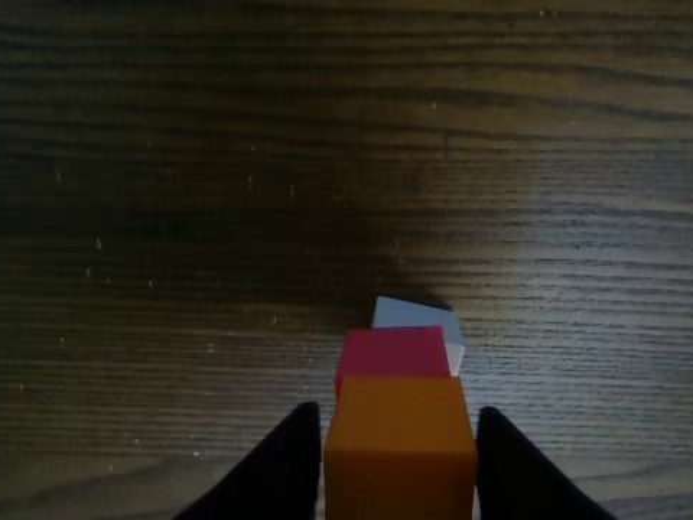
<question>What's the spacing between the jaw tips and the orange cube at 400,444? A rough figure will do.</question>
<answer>It's 2 cm.</answer>
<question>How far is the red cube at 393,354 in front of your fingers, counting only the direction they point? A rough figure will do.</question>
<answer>2 cm along the approach axis.</answer>
